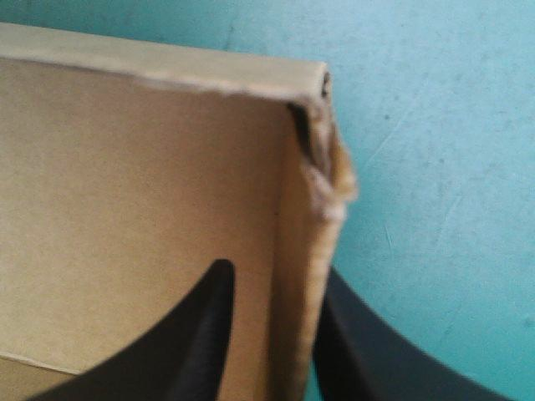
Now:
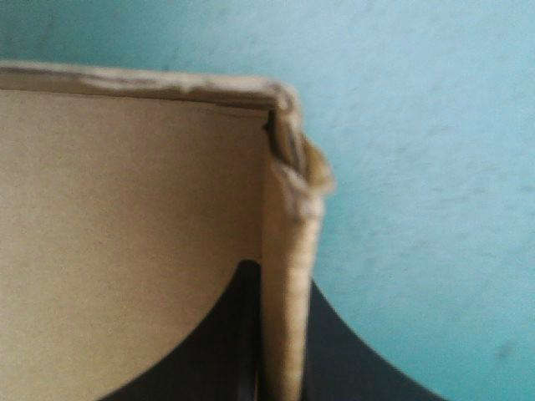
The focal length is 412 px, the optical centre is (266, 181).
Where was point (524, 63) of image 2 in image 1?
out of view
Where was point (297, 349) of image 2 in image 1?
on the gripper
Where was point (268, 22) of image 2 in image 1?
out of view
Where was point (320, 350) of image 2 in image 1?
on the gripper
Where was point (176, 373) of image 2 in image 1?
on the gripper
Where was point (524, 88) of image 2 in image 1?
out of view
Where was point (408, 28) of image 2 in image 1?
out of view
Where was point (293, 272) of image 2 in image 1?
on the gripper
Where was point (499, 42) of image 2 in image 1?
out of view
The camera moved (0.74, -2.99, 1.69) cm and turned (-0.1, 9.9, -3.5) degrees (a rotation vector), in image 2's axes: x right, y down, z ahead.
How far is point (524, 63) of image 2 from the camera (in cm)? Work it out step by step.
Match in image 1: out of view, so can't triangulate
Depth: about 16.8 cm
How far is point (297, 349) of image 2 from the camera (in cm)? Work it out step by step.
Match in image 1: it moves with the camera, so can't triangulate
Depth: about 7.5 cm
